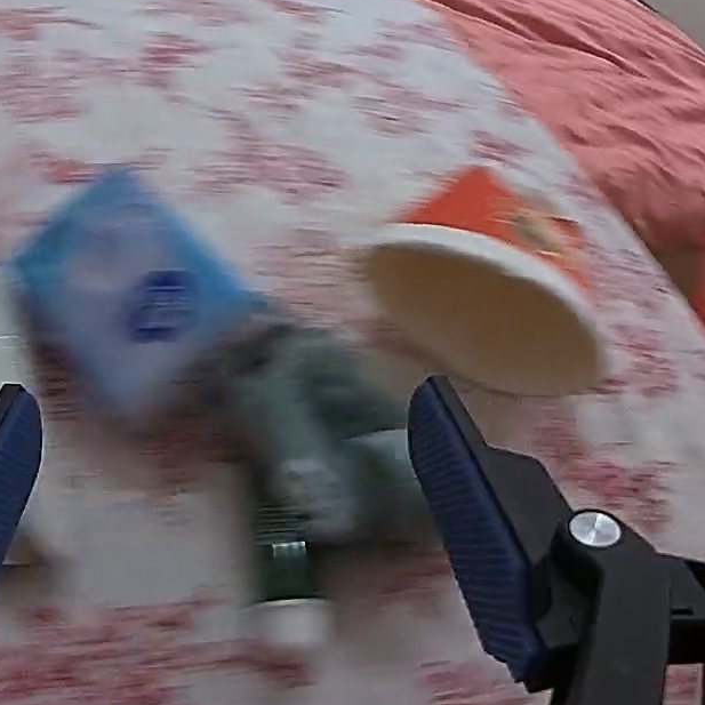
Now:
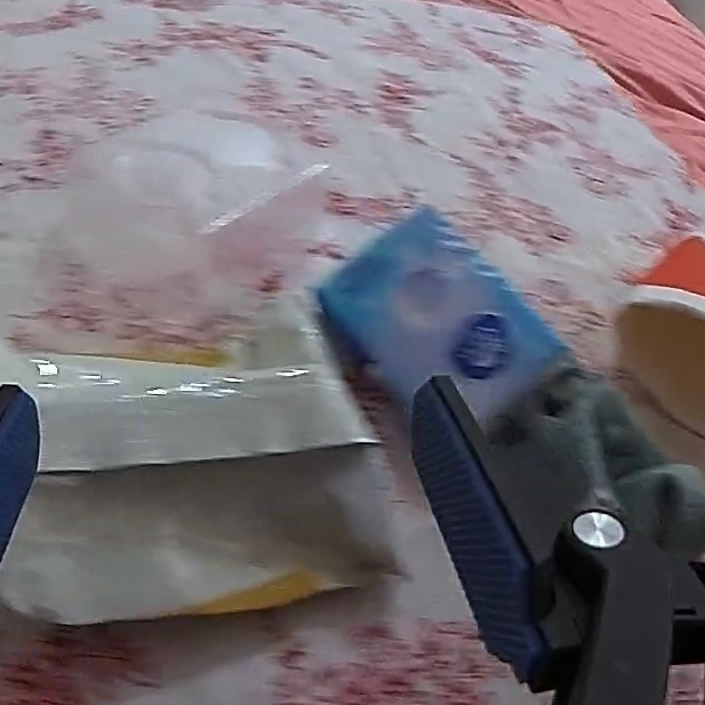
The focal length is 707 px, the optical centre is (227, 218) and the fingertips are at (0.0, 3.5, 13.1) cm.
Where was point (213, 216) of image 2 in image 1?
out of view
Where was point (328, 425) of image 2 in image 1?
out of view
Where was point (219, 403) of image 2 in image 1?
out of view
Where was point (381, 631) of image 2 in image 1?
[49, 613]
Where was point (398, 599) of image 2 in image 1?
[70, 580]
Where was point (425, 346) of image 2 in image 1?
[100, 310]
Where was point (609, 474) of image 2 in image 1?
[327, 442]
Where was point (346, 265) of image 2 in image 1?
[44, 233]
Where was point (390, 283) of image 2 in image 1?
[70, 247]
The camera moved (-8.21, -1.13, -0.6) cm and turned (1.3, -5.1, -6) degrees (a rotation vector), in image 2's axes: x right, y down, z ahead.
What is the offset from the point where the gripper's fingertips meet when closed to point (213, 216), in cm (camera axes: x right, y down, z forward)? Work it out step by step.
Match in image 1: out of view, so can't triangulate
Depth ~ 27.4 cm
Right of the camera = (x - centre x) * depth / focal length = (213 - 227) * 27.4 / 707 = -0.5 cm
Down from the camera = (y - centre y) * depth / focal length = (216 - 218) * 27.4 / 707 = -0.1 cm
From the fingertips = (right, down, depth) - fingertips = (-0.5, -0.1, 27.4) - (0.0, 3.5, 13.1) = (-0.5, -3.6, 14.3) cm
Between the fingers? no
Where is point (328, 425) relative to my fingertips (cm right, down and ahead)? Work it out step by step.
Match in image 1: out of view, so can't triangulate
Depth ~ 16.5 cm
Right of the camera ~ 2.4 cm
Down from the camera ~ 5.0 cm
From the fingertips = (right, down, depth) - fingertips = (2.4, 5.0, 16.5) - (0.0, 3.5, 13.1) = (2.4, 1.5, 3.4) cm
Between the fingers? no
